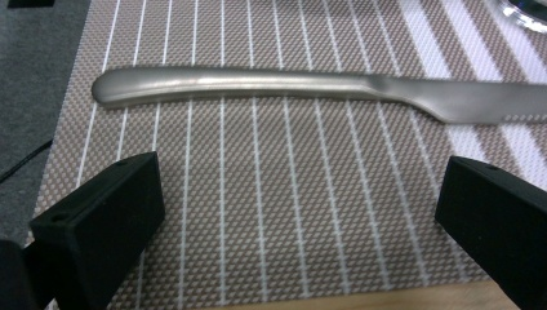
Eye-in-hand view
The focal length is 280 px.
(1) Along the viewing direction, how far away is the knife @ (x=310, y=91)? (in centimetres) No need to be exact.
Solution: The depth is 11 centimetres.
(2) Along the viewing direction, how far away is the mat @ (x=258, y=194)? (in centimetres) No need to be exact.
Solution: The depth is 10 centimetres.
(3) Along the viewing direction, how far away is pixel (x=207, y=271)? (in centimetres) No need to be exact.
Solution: The depth is 9 centimetres.
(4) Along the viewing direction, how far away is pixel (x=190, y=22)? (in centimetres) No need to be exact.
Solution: The depth is 13 centimetres.
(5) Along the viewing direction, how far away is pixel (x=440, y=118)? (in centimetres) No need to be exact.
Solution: The depth is 11 centimetres.
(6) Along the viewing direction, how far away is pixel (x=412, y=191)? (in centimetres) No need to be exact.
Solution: The depth is 10 centimetres.
